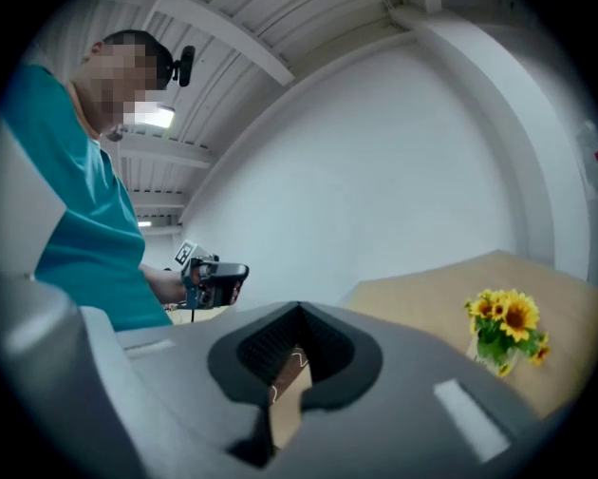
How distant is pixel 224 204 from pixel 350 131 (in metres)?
1.823

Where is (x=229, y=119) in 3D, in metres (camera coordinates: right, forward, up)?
(-0.955, 1.498, 1.649)

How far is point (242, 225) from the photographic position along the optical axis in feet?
5.562

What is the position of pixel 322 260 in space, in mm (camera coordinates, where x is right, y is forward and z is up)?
(188, 1144, -173)

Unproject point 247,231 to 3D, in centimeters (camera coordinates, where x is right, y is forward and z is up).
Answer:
(-61.8, 165.4, 9.6)

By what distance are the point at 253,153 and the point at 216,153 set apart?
928 millimetres

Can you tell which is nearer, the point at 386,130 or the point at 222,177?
the point at 386,130

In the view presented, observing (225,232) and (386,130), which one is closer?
(386,130)

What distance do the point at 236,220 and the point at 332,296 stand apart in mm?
1449

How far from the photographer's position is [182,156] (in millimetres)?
1571

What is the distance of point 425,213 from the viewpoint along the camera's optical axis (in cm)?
70.0

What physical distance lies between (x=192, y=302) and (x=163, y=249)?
17.541 ft

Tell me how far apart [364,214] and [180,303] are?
1.029 m

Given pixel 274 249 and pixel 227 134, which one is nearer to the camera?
pixel 274 249

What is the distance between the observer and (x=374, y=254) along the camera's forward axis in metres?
0.910

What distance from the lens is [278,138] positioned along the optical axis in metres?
1.254

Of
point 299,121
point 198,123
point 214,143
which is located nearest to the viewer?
point 299,121

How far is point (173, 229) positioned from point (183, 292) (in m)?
4.925

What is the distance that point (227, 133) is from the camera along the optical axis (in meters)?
1.641

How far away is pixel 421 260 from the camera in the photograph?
0.737 metres

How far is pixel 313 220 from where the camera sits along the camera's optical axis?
45.11 inches

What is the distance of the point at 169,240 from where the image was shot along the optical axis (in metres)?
3.783

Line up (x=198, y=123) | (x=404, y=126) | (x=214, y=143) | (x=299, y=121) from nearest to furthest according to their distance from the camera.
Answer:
(x=404, y=126), (x=299, y=121), (x=198, y=123), (x=214, y=143)
